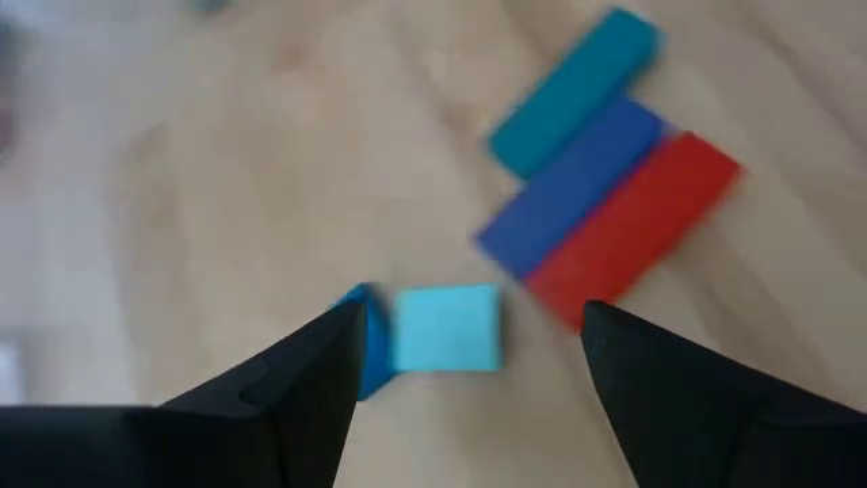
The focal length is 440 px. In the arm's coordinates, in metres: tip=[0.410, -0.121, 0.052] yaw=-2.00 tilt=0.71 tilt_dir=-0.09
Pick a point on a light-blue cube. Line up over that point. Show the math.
Light-blue cube: at (446, 326)
Spot straight below the gripper: (499, 340)
Error right in the image: about -0.017 m
Error up in the image: about 0.006 m
Image right, in the arm's axes = (cos(yaw), sin(yaw)) = (cos(-2.00), sin(-2.00)) = (-0.416, -0.909)
Image up, in the arm's axes = (-sin(yaw), cos(yaw)) = (0.909, -0.416)
Move = error right * image right + error up * image up = -0.017 * (-0.416, -0.909) + 0.006 * (0.909, -0.416) = (0.013, 0.013) m
New position = tip + move = (0.410, -0.121) + (0.013, 0.013) = (0.423, -0.108) m
Length of the move = sqrt(0.013^2 + 0.013^2) = 0.018 m
Lined up to begin with (within 0.02 m)? 0.018 < 0.02, so yes
